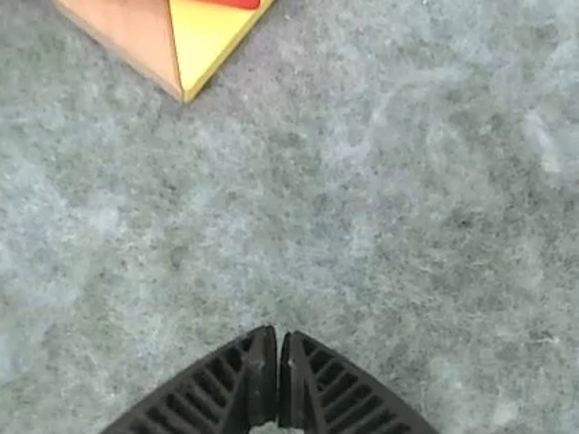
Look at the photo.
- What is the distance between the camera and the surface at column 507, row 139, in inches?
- Approximately 6.1 inches.
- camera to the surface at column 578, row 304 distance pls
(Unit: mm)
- Approximately 152 millimeters.
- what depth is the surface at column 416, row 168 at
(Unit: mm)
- Approximately 151 millimeters.
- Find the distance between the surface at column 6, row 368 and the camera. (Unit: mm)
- Approximately 129 millimeters.
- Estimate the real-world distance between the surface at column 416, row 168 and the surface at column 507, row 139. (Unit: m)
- Approximately 0.025 meters.
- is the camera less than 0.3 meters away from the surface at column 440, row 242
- Yes.
